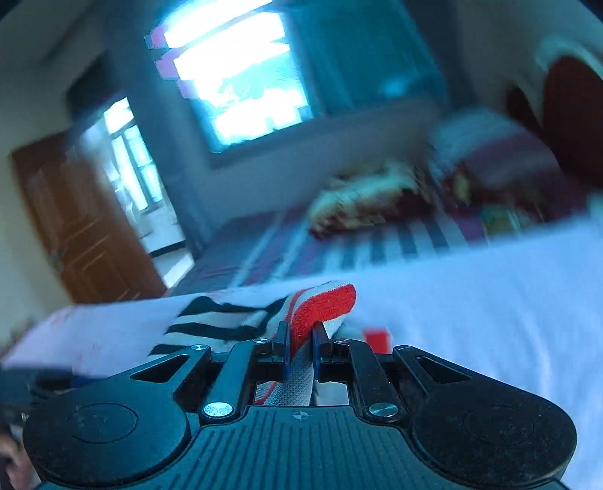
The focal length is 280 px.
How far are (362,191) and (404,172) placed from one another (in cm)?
23.0

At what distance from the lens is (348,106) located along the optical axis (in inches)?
60.16

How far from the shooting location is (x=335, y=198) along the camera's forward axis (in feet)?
3.779

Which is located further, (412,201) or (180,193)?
(180,193)

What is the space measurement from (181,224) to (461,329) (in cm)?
187.7

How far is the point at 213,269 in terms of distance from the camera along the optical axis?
1.239m

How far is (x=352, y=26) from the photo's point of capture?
126.9 cm

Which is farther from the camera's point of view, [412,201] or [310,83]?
[310,83]

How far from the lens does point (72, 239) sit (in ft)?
5.585

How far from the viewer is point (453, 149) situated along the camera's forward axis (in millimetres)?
1014

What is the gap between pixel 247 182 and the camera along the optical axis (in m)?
1.787

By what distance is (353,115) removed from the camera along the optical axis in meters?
1.491

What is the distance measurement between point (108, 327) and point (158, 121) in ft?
5.342

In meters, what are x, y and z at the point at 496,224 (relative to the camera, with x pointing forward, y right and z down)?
(0.770, 0.648, -0.118)

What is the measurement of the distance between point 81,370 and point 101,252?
2125 millimetres

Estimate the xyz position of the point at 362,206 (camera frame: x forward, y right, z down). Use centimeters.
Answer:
(106.6, 23.8, -20.7)

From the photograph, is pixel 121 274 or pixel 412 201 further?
pixel 121 274

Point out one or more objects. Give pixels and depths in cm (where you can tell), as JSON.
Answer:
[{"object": "garment", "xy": [328, 301]}, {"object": "wooden door", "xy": [75, 226], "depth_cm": 174.0}]
